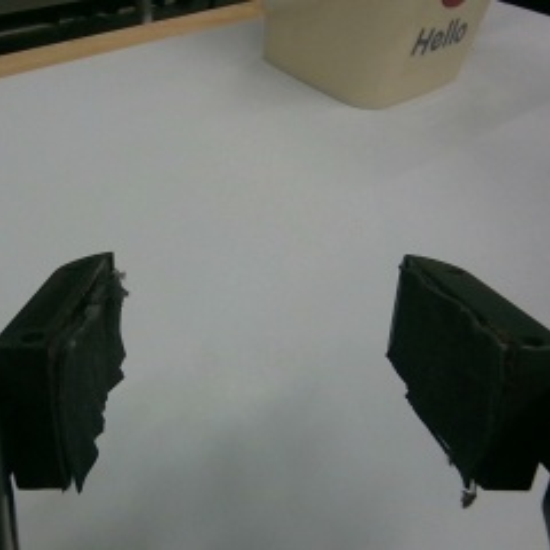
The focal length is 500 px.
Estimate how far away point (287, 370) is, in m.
0.216
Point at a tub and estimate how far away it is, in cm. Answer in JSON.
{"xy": [379, 53], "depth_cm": 36.3}
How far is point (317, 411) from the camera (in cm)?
20.2
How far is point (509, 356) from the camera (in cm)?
6.9
